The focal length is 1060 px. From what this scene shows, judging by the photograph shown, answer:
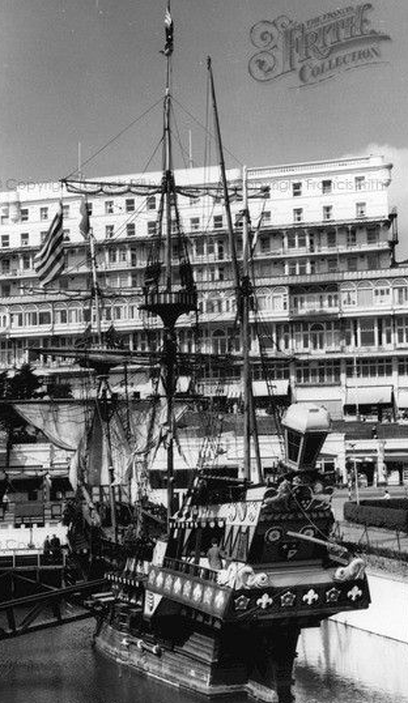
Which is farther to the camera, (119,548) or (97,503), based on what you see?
(97,503)

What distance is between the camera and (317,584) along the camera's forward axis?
29.9 m

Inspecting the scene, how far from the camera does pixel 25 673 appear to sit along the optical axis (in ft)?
118

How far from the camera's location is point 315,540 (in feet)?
96.6

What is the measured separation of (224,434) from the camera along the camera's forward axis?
78.3 m

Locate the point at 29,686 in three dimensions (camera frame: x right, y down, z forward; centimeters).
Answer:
(-564, 1084, 3415)

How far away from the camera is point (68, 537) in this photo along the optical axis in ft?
151

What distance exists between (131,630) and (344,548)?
947 cm

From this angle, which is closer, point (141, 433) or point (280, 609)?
point (280, 609)

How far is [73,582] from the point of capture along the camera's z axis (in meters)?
44.7

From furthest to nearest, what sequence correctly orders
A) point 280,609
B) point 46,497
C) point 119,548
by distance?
1. point 46,497
2. point 119,548
3. point 280,609

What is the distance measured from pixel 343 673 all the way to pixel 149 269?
20.2 meters

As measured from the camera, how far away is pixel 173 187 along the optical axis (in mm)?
49053

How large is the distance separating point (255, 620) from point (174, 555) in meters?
5.99

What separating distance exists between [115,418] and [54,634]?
16421 millimetres

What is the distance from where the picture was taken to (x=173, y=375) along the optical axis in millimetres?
46582

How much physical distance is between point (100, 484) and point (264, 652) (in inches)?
931

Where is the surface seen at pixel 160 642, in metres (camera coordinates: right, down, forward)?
(-1.43, 9.51, 34.58)

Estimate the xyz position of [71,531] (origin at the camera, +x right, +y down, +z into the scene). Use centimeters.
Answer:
(-593, 804, 4729)

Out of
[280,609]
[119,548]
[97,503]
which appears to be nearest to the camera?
[280,609]

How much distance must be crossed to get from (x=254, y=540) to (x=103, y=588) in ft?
37.9

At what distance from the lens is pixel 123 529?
45.8 metres

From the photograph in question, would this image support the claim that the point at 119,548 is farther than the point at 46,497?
No
